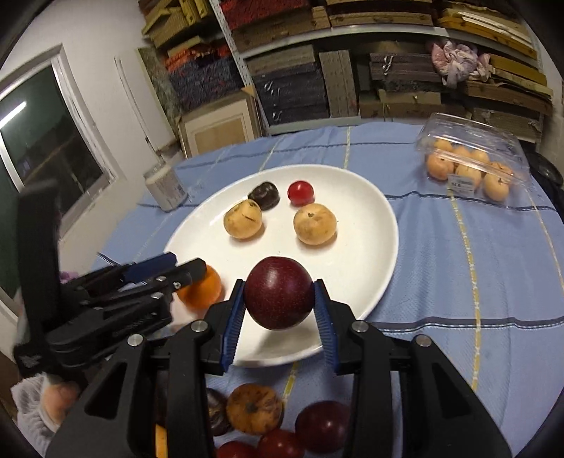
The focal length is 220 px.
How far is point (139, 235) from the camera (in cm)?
37.2
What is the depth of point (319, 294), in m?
0.103
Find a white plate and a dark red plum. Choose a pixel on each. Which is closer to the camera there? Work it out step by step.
White plate: pixel (374, 247), depth ≈ 18.1 cm
Dark red plum: pixel (279, 298), depth ≈ 10.2 cm
Comparison: 10.2 < 18.1
Closer: dark red plum
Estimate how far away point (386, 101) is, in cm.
86.6
